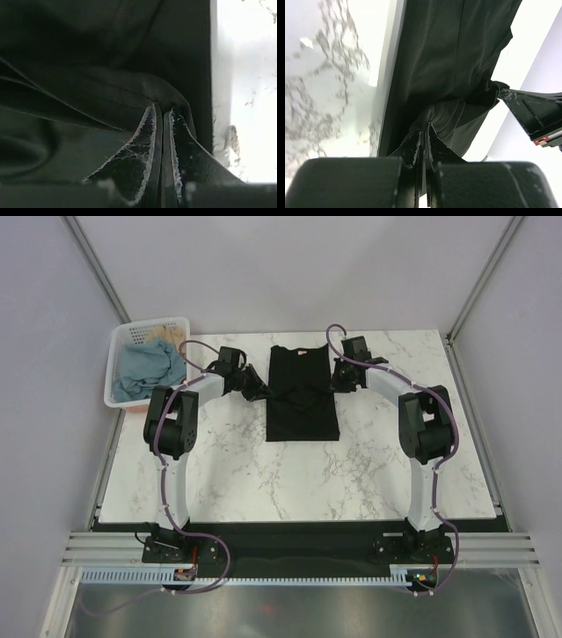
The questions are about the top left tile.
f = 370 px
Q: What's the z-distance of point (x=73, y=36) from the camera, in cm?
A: 18.9
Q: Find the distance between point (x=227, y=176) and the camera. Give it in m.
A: 0.084
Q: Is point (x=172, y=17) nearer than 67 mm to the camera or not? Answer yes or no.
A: no
